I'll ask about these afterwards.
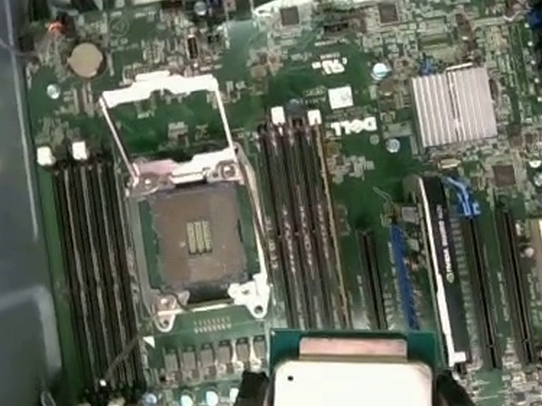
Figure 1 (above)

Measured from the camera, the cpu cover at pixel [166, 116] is 340 mm away.
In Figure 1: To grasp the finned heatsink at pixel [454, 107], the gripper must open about 45 mm.
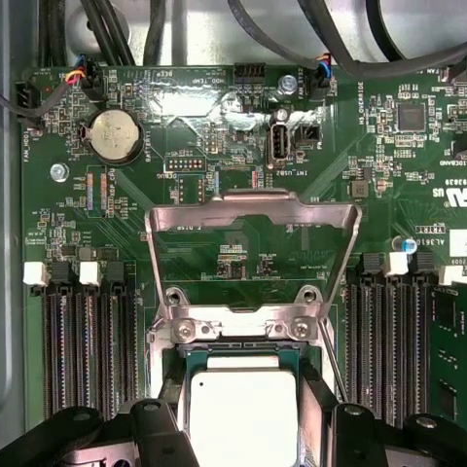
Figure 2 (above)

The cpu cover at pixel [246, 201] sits 108 mm from the camera.
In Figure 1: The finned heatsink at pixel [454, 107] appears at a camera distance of 329 mm.
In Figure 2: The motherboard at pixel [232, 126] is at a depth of 159 mm.
